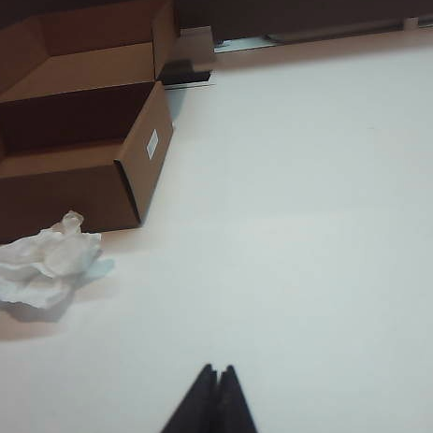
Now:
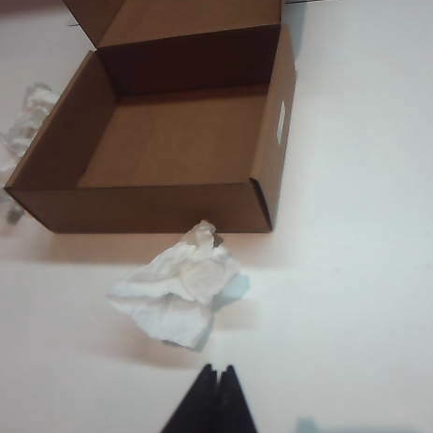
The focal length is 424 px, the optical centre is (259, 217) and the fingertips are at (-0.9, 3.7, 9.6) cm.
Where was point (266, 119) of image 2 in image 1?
[134, 127]
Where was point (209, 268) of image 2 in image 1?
[71, 243]
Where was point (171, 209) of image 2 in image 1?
[41, 206]
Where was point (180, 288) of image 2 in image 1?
[42, 267]
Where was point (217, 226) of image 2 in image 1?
[85, 217]
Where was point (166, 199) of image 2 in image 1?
[35, 191]
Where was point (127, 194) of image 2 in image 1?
out of view
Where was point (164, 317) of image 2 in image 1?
[20, 291]
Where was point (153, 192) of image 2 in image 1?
[22, 182]
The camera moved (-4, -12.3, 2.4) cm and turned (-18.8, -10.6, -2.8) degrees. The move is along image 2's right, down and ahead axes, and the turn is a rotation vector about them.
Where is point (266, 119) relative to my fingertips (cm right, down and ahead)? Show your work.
In image 1: (134, 127)
Lens distortion: small
Without the rotation = (134, 127) rotated by (18.8, 10.6, 2.8) degrees = (214, -34)
Disparity in y = -34 - 119 = -153 px
Pixels from centre = -34 - 217 = -251 px
Depth = (focal length · move down - pixels from centre · move ahead) / disparity = (424 · (-12.3) - (-251) · 2.4) / (-153) = (-5215.2 - (-602.4)) / (-153) = -4612.8 / (-153) = 30.1 cm
Right of the camera = (x - centre x) · depth / focal length = (266 - 259) · 30.1 / 424 = 0.5 cm
Down from the camera = (y - centre y) · depth / focal length = (119 - 217) · 30.1 / 424 = -7.0 cm
From the fingertips = (right, down, depth) - fingertips = (0.5, -7.0, 30.1) - (-0.9, 3.7, 9.6) = (1.4, -10.7, 20.5) cm
Between the fingers? no
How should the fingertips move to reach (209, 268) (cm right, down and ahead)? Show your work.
In image 1: (71, 243)
Lens distortion: small
Without the rotation = (71, 243) rotated by (18.8, 10.6, 2.8) degrees = (157, 96)
Disparity in y = 96 - 268 = -172 px
Pixels from centre = 96 - 217 = -121 px
Depth = (focal length · move down - pixels from centre · move ahead) / disparity = (424 · (-12.3) - (-121) · 2.4) / (-172) = (-5215.2 - (-290.4)) / (-172) = -4924.8 / (-172) = 28.6 cm
Right of the camera = (x - centre x) · depth / focal length = (209 - 259) · 28.6 / 424 = -3.4 cm
Down from the camera = (y - centre y) · depth / focal length = (268 - 217) · 28.6 / 424 = 3.4 cm
From the fingertips = (right, down, depth) - fingertips = (-3.4, 3.4, 28.6) - (-0.9, 3.7, 9.6) = (-2.5, -0.3, 19.0) cm
Between the fingers? no
